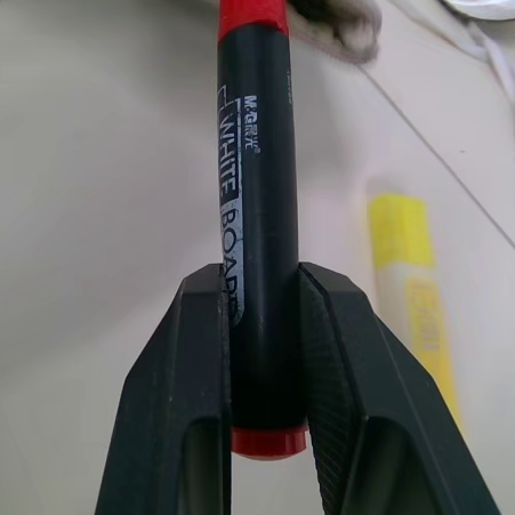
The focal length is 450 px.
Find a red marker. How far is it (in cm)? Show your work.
Location: (254, 194)
Endpoints: (221, 213), (297, 210)
Size in pixels = sqrt((297 - 221)^2 + (213 - 210)^2) = 76 px
Real size ≈ 1.6 cm
Distance from the camera = focal length * real size / size in pixels = 450 * 1.6 / 76 = 9.5 cm
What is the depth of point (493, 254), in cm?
22.7
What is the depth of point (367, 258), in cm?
19.2
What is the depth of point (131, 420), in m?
0.060
